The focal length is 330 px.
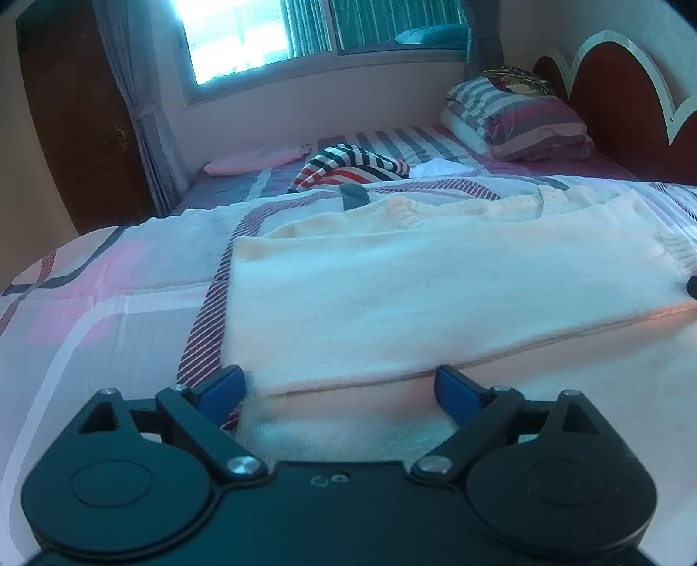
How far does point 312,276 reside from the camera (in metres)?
0.216

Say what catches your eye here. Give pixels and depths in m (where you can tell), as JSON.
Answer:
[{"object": "cream knitted sweater", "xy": [414, 296], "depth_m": 0.187}, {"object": "dark red headboard", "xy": [627, 109]}]

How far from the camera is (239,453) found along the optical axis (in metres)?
0.066

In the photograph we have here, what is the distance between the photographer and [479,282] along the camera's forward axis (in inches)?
7.37

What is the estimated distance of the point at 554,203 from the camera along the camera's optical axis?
0.810 feet

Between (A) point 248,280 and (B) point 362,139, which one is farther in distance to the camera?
(B) point 362,139

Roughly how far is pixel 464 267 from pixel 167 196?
183.8cm

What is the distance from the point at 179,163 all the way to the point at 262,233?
1718 millimetres

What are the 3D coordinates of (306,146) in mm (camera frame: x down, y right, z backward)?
(-747, -170, -1504)

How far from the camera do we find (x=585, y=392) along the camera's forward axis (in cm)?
11.7

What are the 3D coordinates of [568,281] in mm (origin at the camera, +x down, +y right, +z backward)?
(-9, 150, -173)

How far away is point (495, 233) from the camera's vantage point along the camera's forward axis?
22.4 centimetres

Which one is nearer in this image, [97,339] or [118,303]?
[97,339]

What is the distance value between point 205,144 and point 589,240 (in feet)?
6.202

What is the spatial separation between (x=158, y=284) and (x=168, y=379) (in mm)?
113

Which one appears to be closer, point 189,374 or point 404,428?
point 404,428

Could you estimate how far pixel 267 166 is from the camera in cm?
138.8

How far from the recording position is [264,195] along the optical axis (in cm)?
111.7
